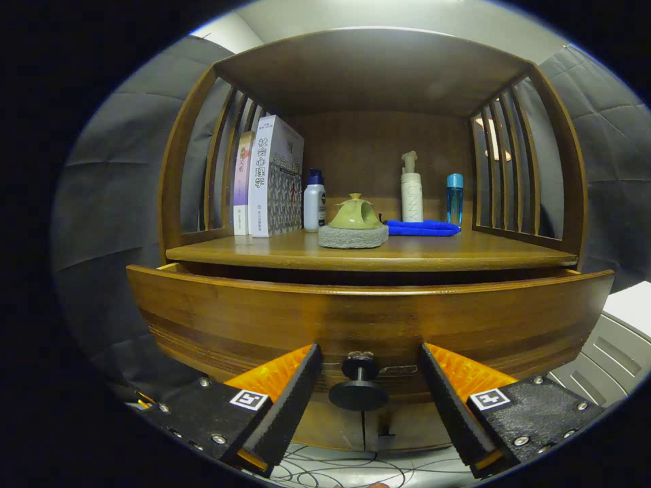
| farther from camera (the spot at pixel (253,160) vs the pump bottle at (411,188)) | The pump bottle at (411,188). |
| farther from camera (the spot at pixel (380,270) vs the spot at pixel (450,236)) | The spot at pixel (450,236). |
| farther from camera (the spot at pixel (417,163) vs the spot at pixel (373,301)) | The spot at pixel (417,163). |
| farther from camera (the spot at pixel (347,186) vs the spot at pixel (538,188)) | The spot at pixel (347,186). |
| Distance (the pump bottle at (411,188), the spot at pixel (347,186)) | 16.3cm. |
